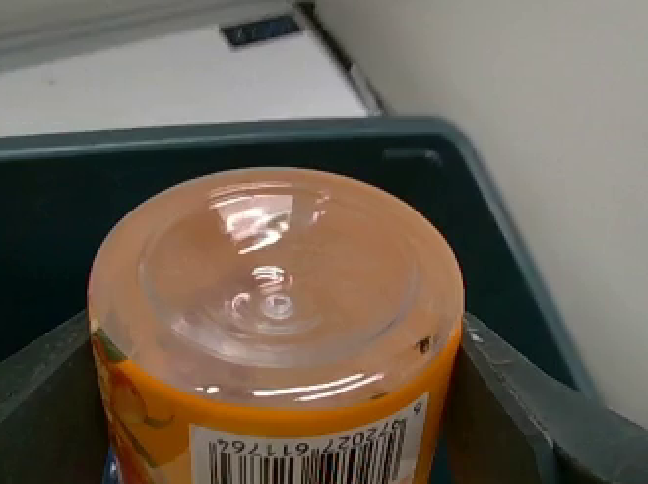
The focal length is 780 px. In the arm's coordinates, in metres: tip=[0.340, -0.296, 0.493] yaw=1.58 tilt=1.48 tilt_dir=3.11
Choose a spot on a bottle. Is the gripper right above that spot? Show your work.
Bottle: at (274, 307)
Where the gripper would land: (278, 328)
Gap right in the image ≈ -0.010 m
Gap up in the image ≈ -0.010 m (as if seen from straight overhead; perspective puts the point's pixel above the landing spot)
Image right, in the arm's axes = (cos(yaw), sin(yaw)) = (cos(1.58), sin(1.58)) = (-0.009, 1.000)
Image up, in the arm's axes = (-sin(yaw), cos(yaw)) = (-1.000, -0.009)
Move = gap right × image right + gap up × image up = -0.010 × (-0.009, 1.000) + (-0.010) × (-1.000, -0.009) = (0.010, -0.010) m
Goal = tip + move = (0.340, -0.296) + (0.010, -0.010) = (0.350, -0.306) m
Distance to move = √(0.010² + (-0.010)²) = 0.014 m
Lined up (within 0.02 m)? 0.014 < 0.02, so yes
